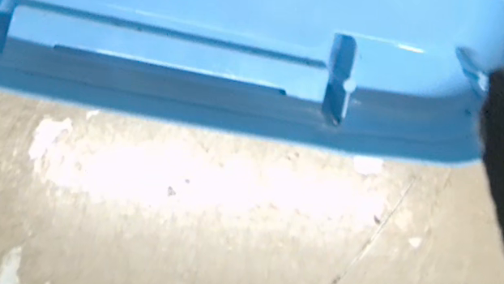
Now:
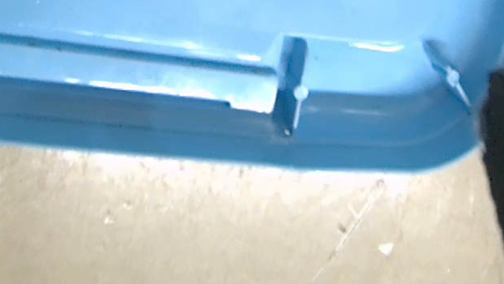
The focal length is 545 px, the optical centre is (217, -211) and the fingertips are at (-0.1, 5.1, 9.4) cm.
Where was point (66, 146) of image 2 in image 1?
[138, 119]
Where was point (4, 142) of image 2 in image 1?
[85, 112]
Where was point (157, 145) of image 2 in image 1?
[218, 124]
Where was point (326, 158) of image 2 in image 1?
[368, 149]
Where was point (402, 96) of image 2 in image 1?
[437, 98]
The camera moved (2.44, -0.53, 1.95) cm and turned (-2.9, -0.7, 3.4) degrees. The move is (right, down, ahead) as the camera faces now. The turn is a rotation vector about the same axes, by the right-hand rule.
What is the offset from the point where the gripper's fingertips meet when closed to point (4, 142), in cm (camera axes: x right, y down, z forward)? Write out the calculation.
Match in image 1: (85, 112)
Lens distortion: small
Corrected for the turn = (85, 112) rotated by (2.9, 0.7, -3.4) degrees = (114, 82)
Parallax in x = 114 - 4 = 110 px
Pixels from centre = 114 - 217 = -103 px
Depth = (focal length · move right - pixels from centre · move ahead) / parallax = (545 · 2.44 - (-103) · 1.95) / 110 = (1329.8 - (-200.85)) / 110 = 1530.65 / 110 = 13.9 cm
Right of the camera ≈ -5.4 cm
Down from the camera ≈ 8.4 cm
Offset = (right, down, depth) - fingertips = (-5.4, 8.4, 13.9) - (-0.1, 5.1, 9.4) = (-5.3, 3.3, 4.5) cm
Between the fingers? no
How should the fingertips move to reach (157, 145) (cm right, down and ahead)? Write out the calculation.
Match in image 1: (218, 124)
Lens distortion: small
Corrected for the turn = (218, 124) rotated by (2.9, 0.7, -3.4) degrees = (243, 86)
Parallax in x = 243 - 157 = 86 px
Pixels from centre = 243 - 217 = 26 px
Depth = (focal length · move right - pixels from centre · move ahead) / parallax = (545 · 2.44 - 26 · 1.95) / 86 = (1329.8 - 50.7) / 86 = 1279.1 / 86 = 14.9 cm
Right of the camera ≈ -1.6 cm
Down from the camera ≈ 9.1 cm
Offset = (right, down, depth) - fingertips = (-1.6, 9.1, 14.9) - (-0.1, 5.1, 9.4) = (-1.5, 4.0, 5.5) cm
Between the fingers? no
